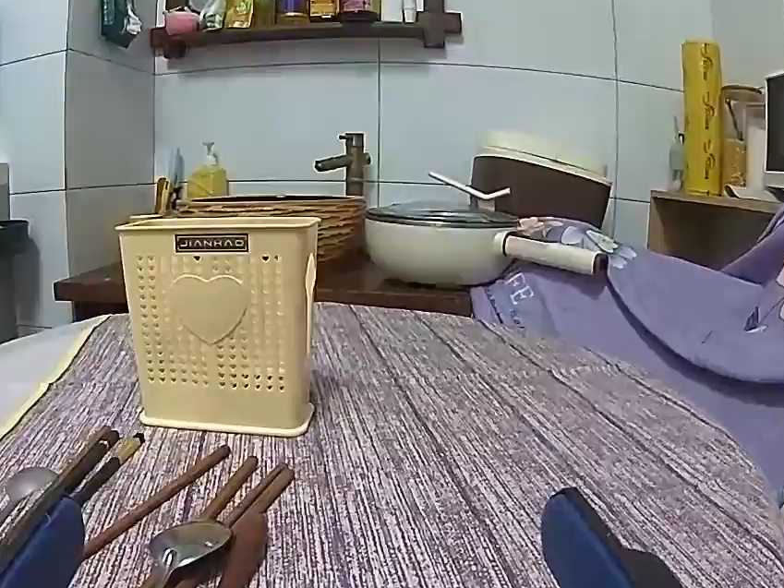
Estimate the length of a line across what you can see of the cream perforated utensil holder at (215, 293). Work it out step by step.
Real span ≈ 13.4 cm
Edge pixels: (132, 326), (310, 326)
Apparent span = 310 − 132 = 178 px
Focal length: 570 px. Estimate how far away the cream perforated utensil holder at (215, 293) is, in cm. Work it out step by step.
Depth = focal length × real span ÷ apparent span = 570 × 13.4 ÷ 178 = 42.9 cm
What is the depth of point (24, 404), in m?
0.459
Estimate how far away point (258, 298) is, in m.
0.392
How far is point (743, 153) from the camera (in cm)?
89.6
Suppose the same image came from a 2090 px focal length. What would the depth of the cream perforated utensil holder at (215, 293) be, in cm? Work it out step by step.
Depth = focal length × real span ÷ apparent span = 2090 × 13.4 ÷ 178 = 157.3 cm
